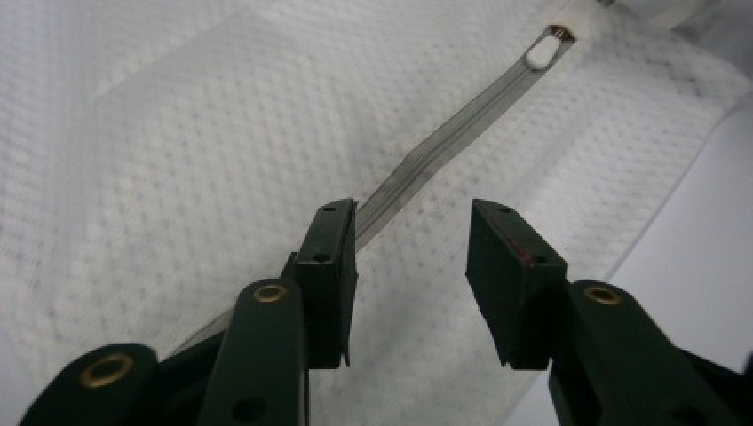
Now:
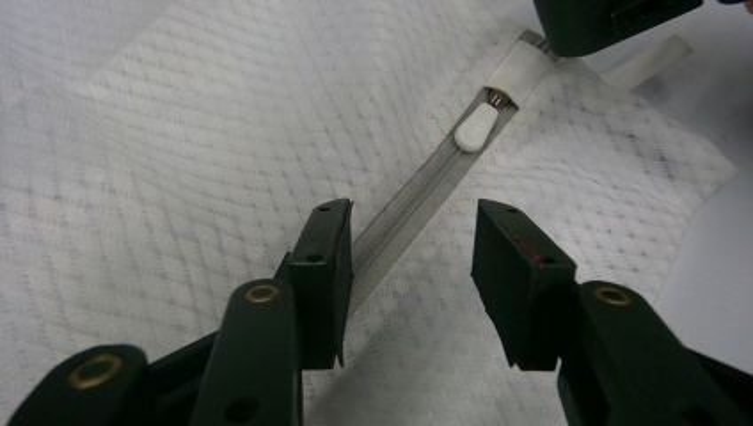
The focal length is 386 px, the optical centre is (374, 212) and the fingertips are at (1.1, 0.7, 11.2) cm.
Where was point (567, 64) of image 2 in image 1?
[616, 8]
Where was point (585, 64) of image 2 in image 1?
[629, 9]
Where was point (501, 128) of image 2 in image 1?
[562, 54]
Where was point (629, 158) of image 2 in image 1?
[664, 81]
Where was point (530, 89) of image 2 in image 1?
[586, 25]
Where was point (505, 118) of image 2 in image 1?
[565, 47]
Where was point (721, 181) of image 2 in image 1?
[741, 96]
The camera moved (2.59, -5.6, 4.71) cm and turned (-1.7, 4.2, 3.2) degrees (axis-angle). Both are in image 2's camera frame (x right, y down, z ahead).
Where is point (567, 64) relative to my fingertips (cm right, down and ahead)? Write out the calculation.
Same point in image 1: (616, 8)
Lens distortion: small
Without the rotation = (616, 8) rotated by (1.7, -4.2, -3.2) degrees = (570, -10)
Disparity in y = -10 - 64 = -74 px
Pixels from centre = -10 - 212 = -222 px
Depth = (focal length × move down - pixels from centre × move ahead) / disparity = (386 × (-5.6) - (-222) × 4.71) / (-74) = (-2161.6 - (-1045.62)) / (-74) = -1115.98 / (-74) = 15.1 cm
Right of the camera = (x - centre x) × depth / focal length = (567 - 374) × 15.1 / 386 = 7.5 cm
Down from the camera = (y - centre y) × depth / focal length = (64 - 212) × 15.1 / 386 = -5.8 cm
From the fingertips = (right, down, depth) - fingertips = (7.5, -5.8, 15.1) - (1.1, 0.7, 11.2) = (6.4, -6.5, 3.9) cm
Between the fingers? no
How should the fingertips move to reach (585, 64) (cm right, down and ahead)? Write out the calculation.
Same point in image 1: (629, 9)
Lens distortion: small
Without the rotation = (629, 9) rotated by (1.7, -4.2, -3.2) degrees = (582, -10)
Disparity in y = -10 - 64 = -74 px
Pixels from centre = -10 - 212 = -222 px
Depth = (focal length × move down - pixels from centre × move ahead) / disparity = (386 × (-5.6) - (-222) × 4.71) / (-74) = (-2161.6 - (-1045.62)) / (-74) = -1115.98 / (-74) = 15.1 cm
Right of the camera = (x - centre x) × depth / focal length = (585 - 374) × 15.1 / 386 = 8.3 cm
Down from the camera = (y - centre y) × depth / focal length = (64 - 212) × 15.1 / 386 = -5.8 cm
From the fingertips = (right, down, depth) - fingertips = (8.3, -5.8, 15.1) - (1.1, 0.7, 11.2) = (7.2, -6.5, 3.9) cm
Between the fingers? no
